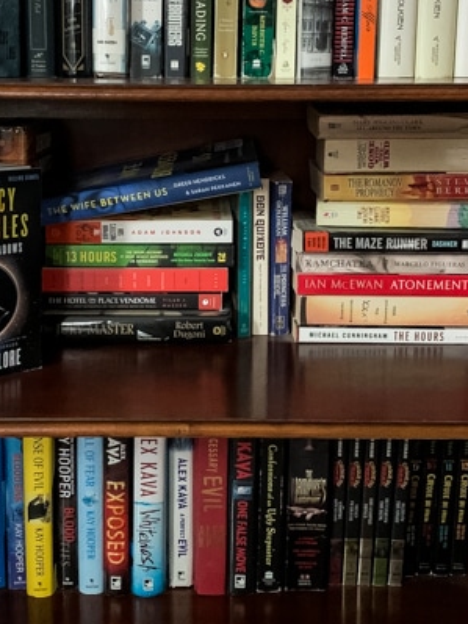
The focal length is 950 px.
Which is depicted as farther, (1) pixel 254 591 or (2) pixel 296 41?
(1) pixel 254 591

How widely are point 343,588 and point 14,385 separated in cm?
56

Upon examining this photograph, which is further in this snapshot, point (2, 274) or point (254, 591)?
point (254, 591)

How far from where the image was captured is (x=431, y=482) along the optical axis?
131 centimetres

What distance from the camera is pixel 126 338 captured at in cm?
120

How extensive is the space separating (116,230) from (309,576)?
544mm

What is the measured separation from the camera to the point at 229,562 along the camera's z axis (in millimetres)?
1310

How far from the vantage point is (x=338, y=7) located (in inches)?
42.0

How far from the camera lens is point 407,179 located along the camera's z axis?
3.87 ft

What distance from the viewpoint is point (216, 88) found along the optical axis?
913 millimetres

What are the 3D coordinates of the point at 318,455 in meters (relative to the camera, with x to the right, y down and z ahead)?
(0.11, 0.19, 1.26)

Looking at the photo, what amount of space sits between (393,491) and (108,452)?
0.38m

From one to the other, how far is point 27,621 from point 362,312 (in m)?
0.59

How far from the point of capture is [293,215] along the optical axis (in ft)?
4.09

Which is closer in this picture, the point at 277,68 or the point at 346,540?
the point at 277,68

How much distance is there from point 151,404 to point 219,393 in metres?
0.08

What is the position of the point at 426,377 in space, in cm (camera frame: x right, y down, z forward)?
(22, 7, 111)

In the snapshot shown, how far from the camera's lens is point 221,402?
40.4 inches

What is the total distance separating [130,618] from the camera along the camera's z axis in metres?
1.26

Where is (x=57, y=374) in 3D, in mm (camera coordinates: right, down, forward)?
(-207, 73, 1107)

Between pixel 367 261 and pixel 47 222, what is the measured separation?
399mm
